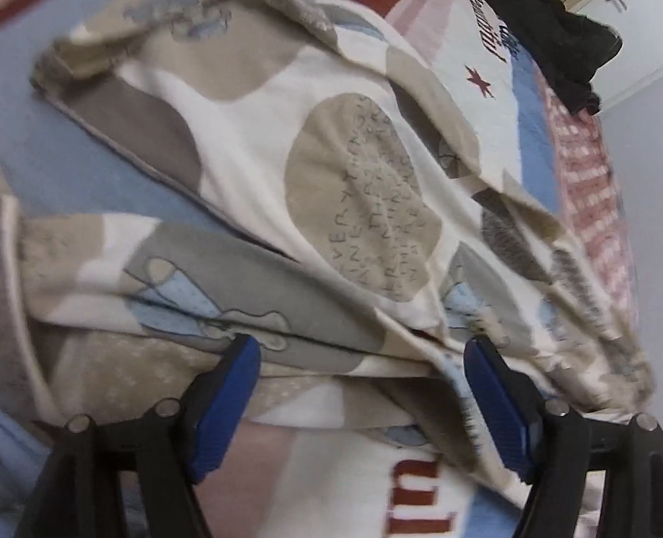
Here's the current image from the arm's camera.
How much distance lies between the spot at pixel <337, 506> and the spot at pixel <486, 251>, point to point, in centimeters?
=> 20.0 centimeters
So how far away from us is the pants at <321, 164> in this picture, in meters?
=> 0.136 meters
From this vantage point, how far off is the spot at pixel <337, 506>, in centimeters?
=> 14.7 centimeters
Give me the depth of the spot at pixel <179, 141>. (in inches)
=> 4.8 inches
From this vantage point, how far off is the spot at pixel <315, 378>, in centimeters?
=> 15.5 centimeters
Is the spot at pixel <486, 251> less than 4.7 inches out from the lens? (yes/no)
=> no
